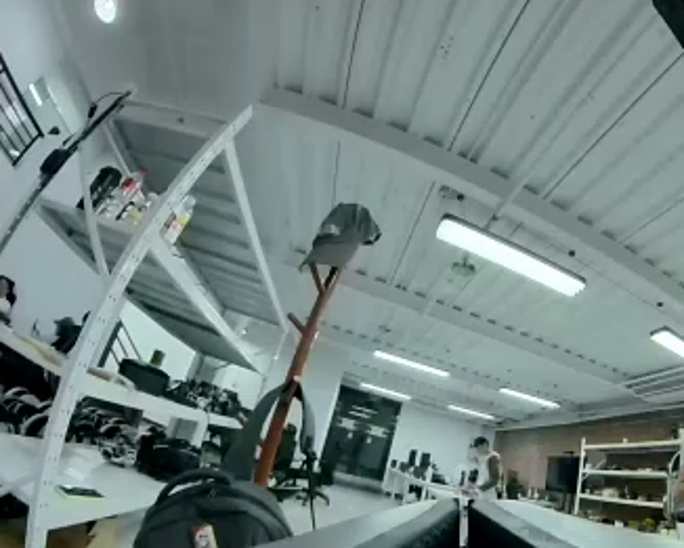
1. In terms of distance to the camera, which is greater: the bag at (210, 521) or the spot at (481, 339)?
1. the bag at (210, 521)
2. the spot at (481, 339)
2
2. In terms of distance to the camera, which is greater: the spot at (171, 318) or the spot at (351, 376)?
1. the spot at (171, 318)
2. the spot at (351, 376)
2
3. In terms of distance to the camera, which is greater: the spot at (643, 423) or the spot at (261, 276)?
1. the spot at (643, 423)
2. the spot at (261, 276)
1
